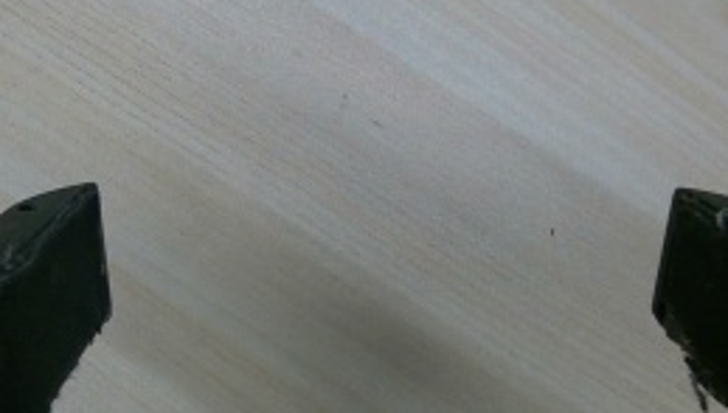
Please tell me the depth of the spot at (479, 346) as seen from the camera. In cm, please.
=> 14.8 centimetres
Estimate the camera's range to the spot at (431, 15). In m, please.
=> 0.159 metres
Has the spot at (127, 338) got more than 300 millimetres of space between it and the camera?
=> No
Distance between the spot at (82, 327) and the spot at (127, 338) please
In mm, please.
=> 56 millimetres
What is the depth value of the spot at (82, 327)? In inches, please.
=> 3.3 inches
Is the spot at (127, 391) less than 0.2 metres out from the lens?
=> Yes
